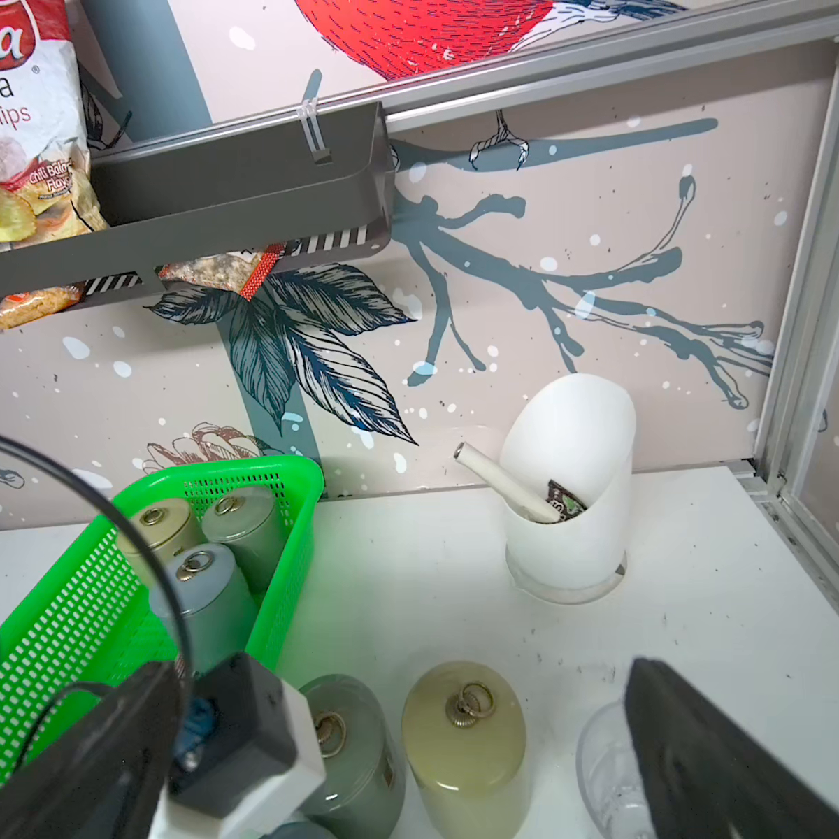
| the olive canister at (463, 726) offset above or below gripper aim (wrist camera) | Down: 20.3 cm |
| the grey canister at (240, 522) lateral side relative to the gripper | Left |
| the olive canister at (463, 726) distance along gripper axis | 11.8 cm |
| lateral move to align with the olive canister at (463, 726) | Right: 3.9 cm |
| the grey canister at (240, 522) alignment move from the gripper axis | Left: 17.0 cm; down: 22.7 cm |
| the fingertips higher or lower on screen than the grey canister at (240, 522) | Lower |
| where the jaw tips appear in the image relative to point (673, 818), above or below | Above |
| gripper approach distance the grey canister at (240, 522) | 33.2 cm |
